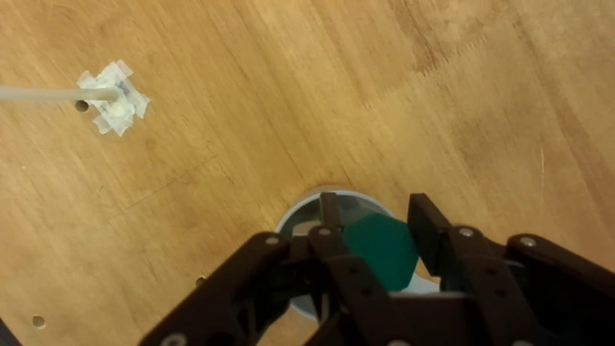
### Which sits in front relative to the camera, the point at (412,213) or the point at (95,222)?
point at (412,213)

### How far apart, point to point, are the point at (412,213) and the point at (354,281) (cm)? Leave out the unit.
8.2

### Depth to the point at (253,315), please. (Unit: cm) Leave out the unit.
10.2

